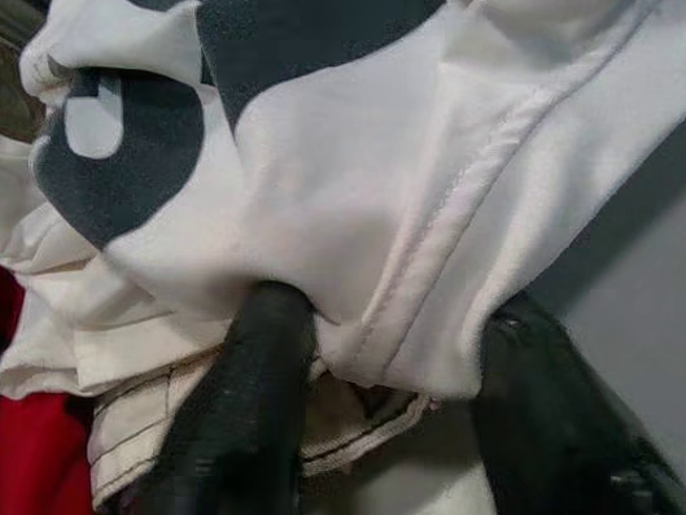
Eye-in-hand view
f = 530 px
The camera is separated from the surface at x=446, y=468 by 12.9 cm.
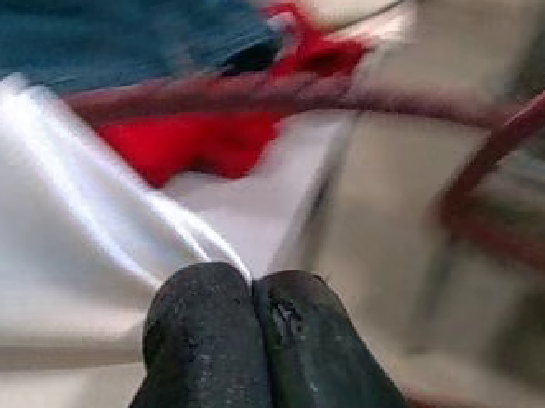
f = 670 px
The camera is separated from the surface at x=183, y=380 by 6.3 cm.
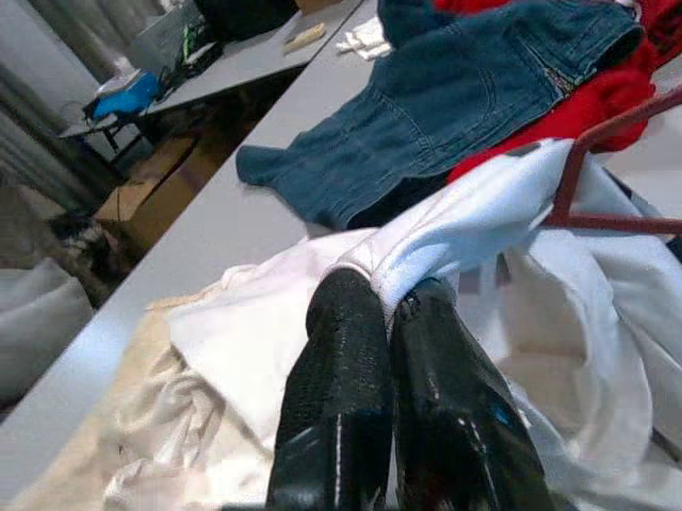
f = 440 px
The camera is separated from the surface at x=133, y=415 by 34.0 cm.
